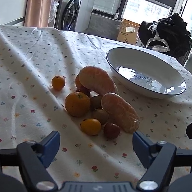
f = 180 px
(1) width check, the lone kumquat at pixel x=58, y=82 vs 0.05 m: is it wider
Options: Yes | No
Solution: No
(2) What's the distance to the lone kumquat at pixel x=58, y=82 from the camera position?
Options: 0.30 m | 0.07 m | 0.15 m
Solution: 0.30 m
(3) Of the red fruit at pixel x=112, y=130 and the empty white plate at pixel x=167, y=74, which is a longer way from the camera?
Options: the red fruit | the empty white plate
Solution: the empty white plate
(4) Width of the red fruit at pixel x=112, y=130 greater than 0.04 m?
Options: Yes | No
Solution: No
